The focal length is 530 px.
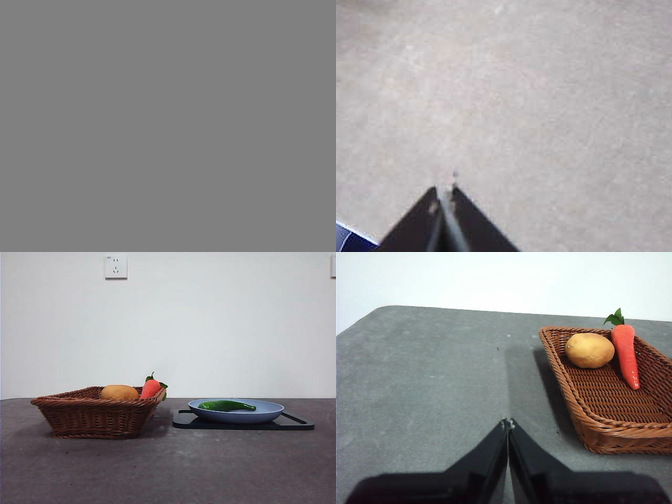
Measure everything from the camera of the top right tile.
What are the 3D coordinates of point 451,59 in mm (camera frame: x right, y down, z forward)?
(-43, -55, 437)

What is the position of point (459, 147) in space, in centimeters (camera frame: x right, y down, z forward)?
(-3.5, 1.7, 42.3)

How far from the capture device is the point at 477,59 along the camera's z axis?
433 mm

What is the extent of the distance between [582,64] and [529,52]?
0.042 meters

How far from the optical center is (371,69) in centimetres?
45.0

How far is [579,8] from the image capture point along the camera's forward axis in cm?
42.4

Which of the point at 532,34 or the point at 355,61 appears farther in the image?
the point at 355,61

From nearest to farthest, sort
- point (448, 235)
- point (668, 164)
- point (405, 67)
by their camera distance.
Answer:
point (448, 235), point (668, 164), point (405, 67)

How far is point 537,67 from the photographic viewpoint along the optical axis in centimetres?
42.1

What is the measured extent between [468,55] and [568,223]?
0.153 m

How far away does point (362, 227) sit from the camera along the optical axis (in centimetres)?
42.6

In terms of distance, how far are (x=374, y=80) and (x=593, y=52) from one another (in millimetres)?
183

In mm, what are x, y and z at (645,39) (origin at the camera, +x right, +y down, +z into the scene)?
(104, -65, 409)

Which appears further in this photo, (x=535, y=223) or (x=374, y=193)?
(x=374, y=193)

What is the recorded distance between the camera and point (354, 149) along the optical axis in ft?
1.446

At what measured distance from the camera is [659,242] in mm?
383

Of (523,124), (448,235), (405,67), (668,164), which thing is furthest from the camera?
(405,67)

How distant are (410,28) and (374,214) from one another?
6.27 inches

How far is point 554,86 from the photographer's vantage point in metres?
0.416

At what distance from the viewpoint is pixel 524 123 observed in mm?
416

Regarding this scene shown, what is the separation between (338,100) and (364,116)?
1.19 inches

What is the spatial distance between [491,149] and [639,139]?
0.355 feet
